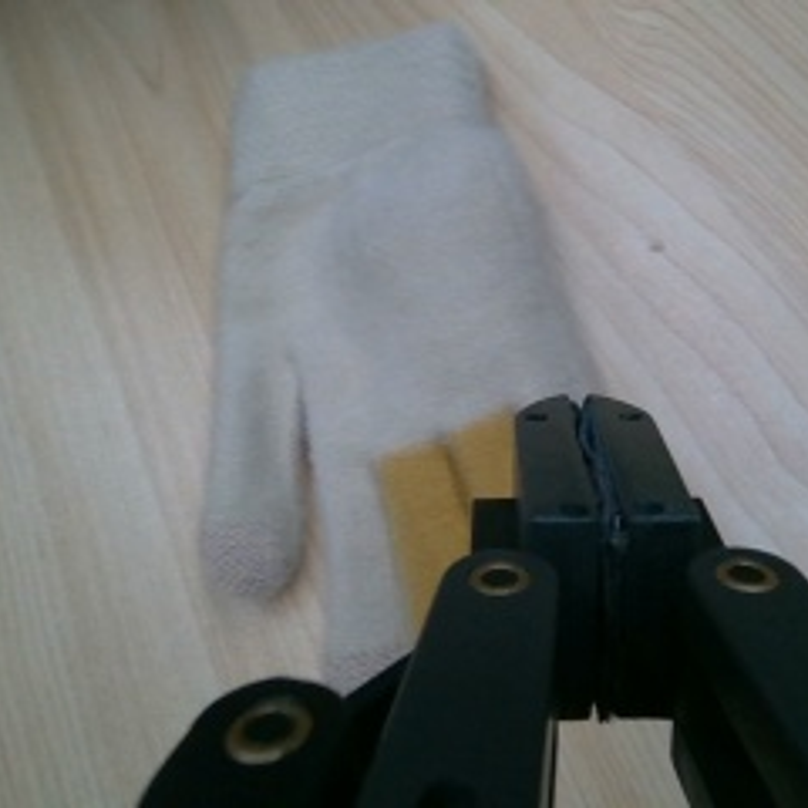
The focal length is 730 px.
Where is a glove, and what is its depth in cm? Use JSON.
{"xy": [398, 331], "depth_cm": 18.5}
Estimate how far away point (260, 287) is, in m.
0.207
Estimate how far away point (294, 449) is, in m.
0.190
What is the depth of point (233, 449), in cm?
19.0
